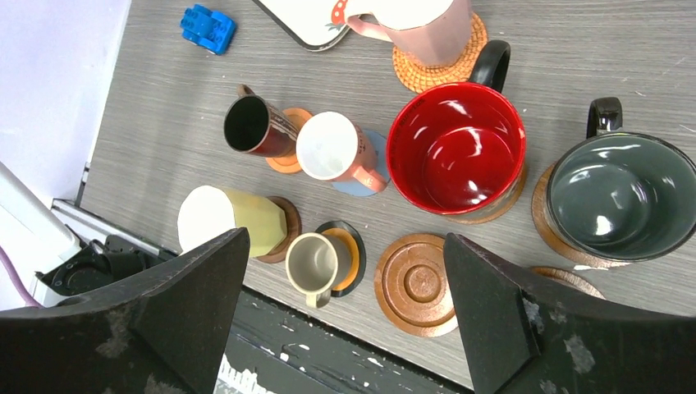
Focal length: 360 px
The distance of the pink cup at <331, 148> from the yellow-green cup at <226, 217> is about 13 cm.
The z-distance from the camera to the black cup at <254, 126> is 44 cm.
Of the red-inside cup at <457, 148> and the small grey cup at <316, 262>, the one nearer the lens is the red-inside cup.
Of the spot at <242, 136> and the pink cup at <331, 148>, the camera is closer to the pink cup at <331, 148>.
